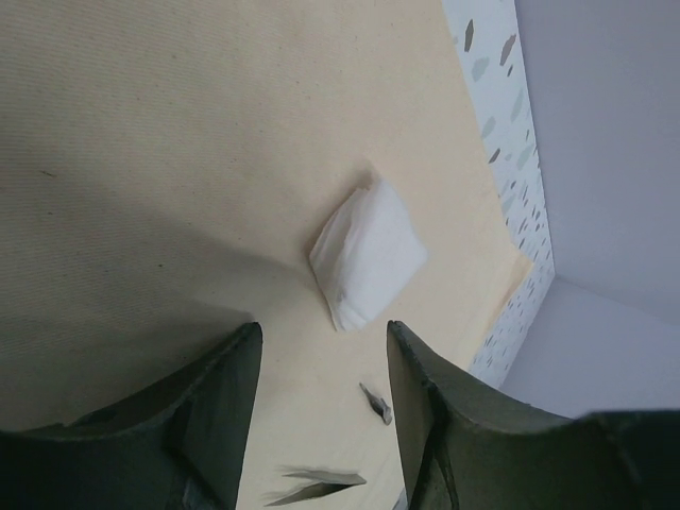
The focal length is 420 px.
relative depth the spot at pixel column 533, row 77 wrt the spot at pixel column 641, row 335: -528 millimetres.
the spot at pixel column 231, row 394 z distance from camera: 107 millimetres.
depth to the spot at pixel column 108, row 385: 108 millimetres.
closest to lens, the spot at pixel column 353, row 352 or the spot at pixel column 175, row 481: The spot at pixel column 175, row 481.
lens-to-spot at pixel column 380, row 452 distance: 329 millimetres.
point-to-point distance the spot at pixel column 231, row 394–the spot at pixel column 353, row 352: 116 millimetres.
